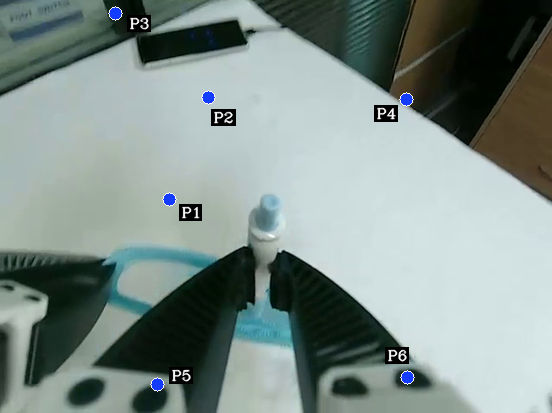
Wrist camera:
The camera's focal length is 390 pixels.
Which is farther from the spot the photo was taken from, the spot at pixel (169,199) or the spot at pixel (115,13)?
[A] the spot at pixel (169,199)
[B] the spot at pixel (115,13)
B

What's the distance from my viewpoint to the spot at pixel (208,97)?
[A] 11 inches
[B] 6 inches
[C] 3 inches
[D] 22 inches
D

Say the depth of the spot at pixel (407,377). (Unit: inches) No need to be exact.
3 inches

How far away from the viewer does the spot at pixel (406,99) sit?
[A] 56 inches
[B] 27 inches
A

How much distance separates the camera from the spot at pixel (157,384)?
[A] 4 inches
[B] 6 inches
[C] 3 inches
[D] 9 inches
C

